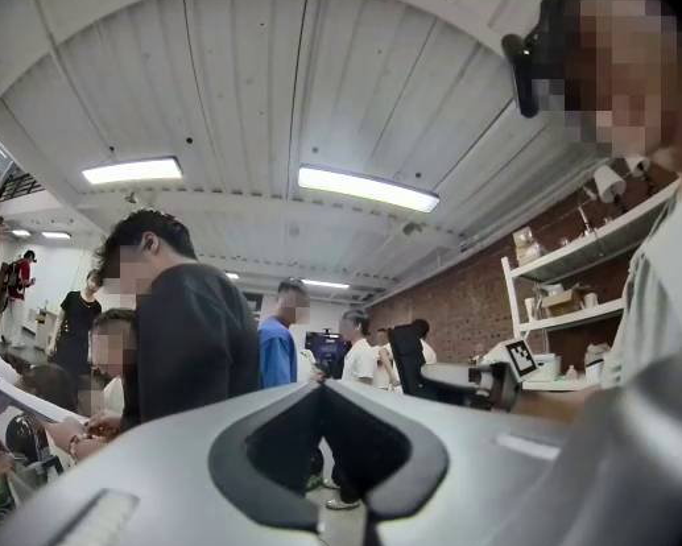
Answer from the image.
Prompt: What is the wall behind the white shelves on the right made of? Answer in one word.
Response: Brick

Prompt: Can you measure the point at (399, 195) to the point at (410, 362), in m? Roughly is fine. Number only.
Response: 1.6

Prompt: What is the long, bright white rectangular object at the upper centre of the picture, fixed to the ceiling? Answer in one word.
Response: Light

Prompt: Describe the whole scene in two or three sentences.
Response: A wide-angle view from a gripper shows a busy indoor room with a pale ceiling and long bright lights. Several people stand or sit around, including one in a dark top on the left and one in a blue shirt further back. On the right, white shelves holding various items stand near a brick wall, and the grey gripper with black jaws fills the foreground.

